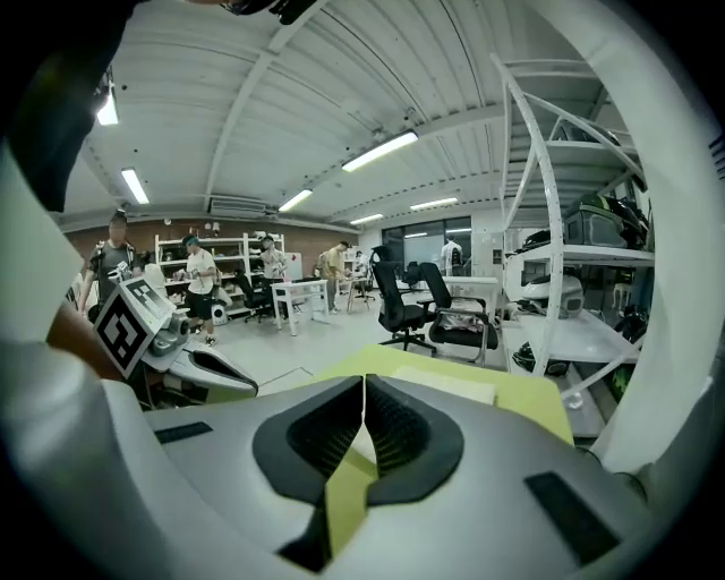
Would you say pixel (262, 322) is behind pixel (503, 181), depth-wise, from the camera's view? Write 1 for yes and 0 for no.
1
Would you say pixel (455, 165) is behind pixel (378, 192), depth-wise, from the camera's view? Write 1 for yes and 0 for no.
0
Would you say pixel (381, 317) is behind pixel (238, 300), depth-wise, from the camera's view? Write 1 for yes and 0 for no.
0
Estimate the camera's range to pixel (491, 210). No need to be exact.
Around 3.9 metres.
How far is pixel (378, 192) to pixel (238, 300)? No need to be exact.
Around 4.4 metres.
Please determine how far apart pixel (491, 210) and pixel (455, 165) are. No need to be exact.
Around 2.2 metres.
